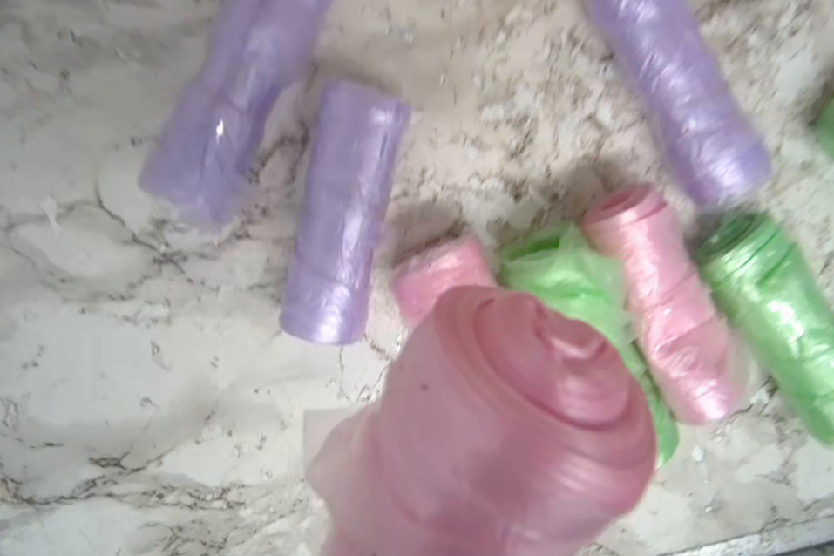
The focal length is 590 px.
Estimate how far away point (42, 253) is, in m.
0.25
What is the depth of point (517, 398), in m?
0.07
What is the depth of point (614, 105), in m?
0.27
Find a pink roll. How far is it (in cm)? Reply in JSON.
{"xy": [694, 356], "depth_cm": 24.9}
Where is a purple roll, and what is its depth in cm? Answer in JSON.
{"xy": [711, 145], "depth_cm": 24.2}
